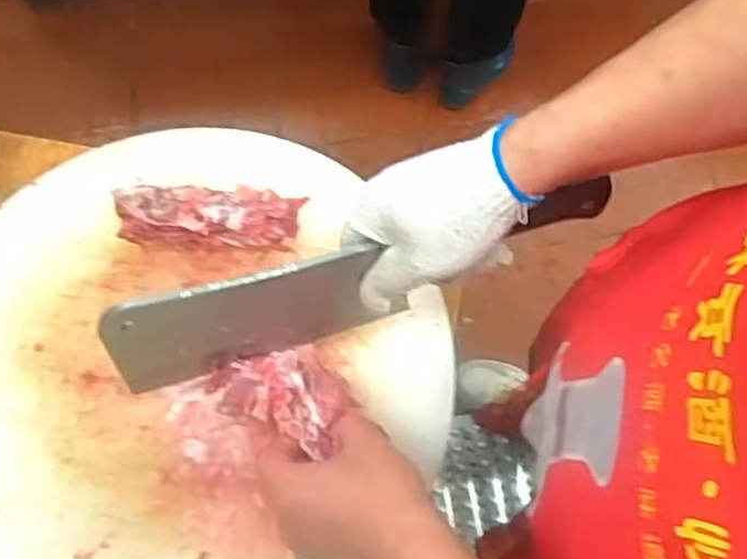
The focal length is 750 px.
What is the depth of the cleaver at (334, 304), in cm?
50.4
